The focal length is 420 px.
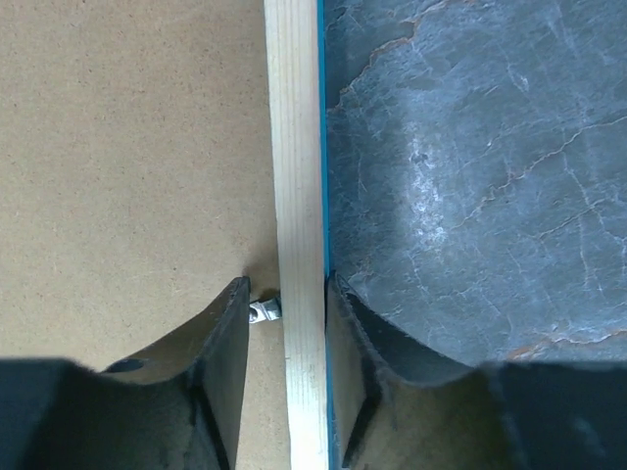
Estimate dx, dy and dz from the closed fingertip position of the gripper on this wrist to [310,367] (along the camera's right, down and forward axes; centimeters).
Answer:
(0.8, 3.2, 0.7)

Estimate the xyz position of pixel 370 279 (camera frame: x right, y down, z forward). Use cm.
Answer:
(2.1, 1.6, 15.6)

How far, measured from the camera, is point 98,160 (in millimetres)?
143

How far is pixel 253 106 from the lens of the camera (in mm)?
135

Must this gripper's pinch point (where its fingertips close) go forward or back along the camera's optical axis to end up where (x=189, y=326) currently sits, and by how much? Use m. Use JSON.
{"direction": "back", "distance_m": 0.055}

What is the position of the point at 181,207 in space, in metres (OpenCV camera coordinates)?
(-0.046, -0.010, 0.146)

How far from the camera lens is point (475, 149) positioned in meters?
0.139

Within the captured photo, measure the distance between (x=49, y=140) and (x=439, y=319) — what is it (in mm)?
154

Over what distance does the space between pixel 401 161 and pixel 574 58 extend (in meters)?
0.058

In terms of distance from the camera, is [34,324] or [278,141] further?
[34,324]

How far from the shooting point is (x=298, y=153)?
5.40 inches

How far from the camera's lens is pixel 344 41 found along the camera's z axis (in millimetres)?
133

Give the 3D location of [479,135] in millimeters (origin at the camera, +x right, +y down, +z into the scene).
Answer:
(53, -32, 138)

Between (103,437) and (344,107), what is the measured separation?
12.3 centimetres

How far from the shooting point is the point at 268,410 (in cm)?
17.1

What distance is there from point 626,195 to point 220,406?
141 mm

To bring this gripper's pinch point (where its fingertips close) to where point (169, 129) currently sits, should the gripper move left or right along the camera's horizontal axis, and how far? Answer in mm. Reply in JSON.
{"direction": "left", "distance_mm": 38}

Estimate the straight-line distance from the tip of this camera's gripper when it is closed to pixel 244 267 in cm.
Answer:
1.7

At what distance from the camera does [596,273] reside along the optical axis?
5.82 inches

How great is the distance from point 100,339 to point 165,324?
0.030 meters

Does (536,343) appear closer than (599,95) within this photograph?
No

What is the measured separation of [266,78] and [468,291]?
0.331 feet

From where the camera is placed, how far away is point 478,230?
147mm

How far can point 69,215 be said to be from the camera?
0.151m
